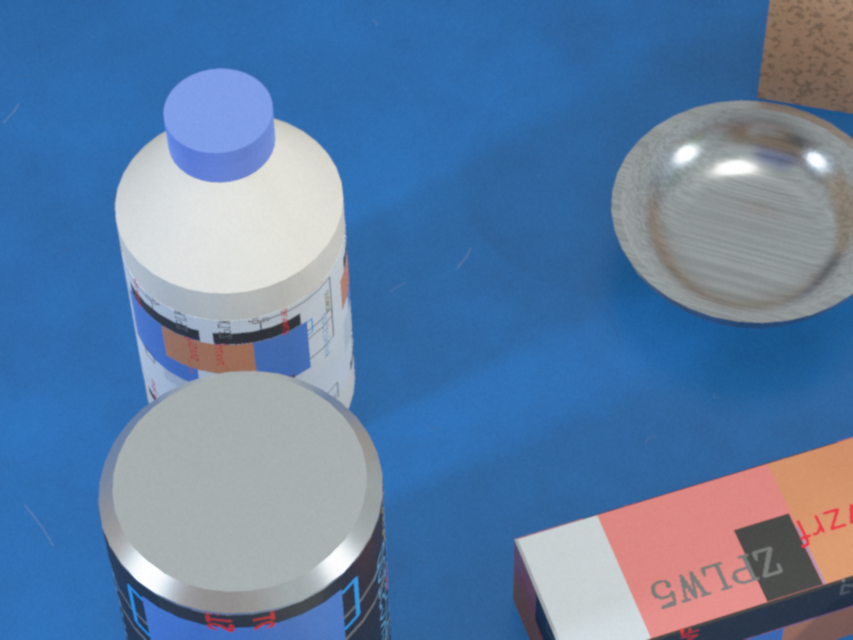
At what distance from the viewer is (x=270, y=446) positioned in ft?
2.347

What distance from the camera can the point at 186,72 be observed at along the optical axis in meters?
0.933

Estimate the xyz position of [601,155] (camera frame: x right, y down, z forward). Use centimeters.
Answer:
(5.8, -5.5, 91.0)

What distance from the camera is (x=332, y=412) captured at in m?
0.721

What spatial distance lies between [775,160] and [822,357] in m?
0.074

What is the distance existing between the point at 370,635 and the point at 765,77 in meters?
0.272

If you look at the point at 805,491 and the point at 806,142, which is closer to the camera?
the point at 805,491

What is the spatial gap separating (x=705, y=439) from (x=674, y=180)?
96 mm

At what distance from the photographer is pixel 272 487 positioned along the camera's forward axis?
0.708 metres

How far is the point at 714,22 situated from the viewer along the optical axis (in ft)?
3.093

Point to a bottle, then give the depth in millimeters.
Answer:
[235,243], 761 millimeters

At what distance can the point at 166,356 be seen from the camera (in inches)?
31.63

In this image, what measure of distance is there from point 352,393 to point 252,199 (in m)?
0.115

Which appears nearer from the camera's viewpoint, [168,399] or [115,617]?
[168,399]

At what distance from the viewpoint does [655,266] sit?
87.3 centimetres

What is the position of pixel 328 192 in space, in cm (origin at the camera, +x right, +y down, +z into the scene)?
(-2.8, -3.6, 77.9)

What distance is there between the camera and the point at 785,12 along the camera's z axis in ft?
2.905

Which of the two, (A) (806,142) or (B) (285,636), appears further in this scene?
(A) (806,142)
